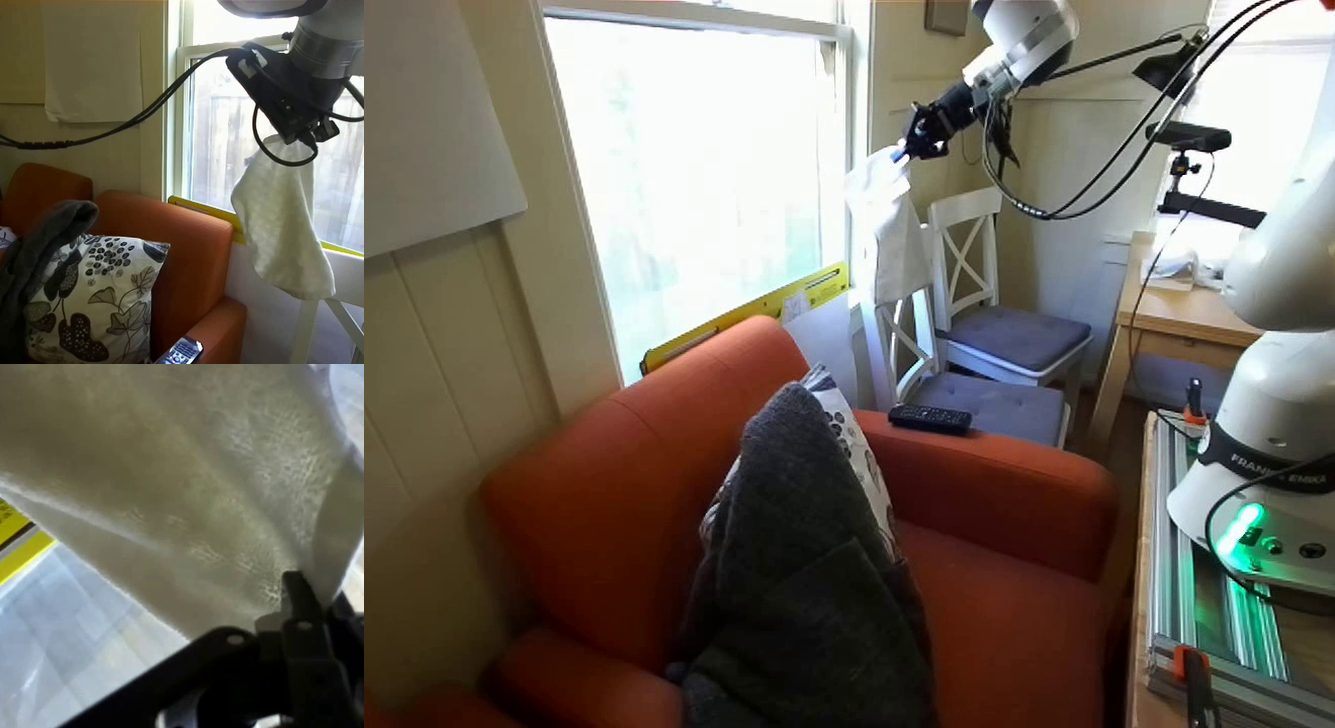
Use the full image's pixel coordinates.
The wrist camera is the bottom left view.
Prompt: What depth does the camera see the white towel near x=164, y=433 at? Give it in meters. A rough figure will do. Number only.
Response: 0.17

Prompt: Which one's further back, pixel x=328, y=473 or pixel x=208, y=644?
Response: pixel x=328, y=473

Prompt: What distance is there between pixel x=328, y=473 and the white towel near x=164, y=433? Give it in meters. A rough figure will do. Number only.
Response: 0.06

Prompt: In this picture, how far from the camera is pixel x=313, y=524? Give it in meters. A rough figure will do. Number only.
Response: 0.16

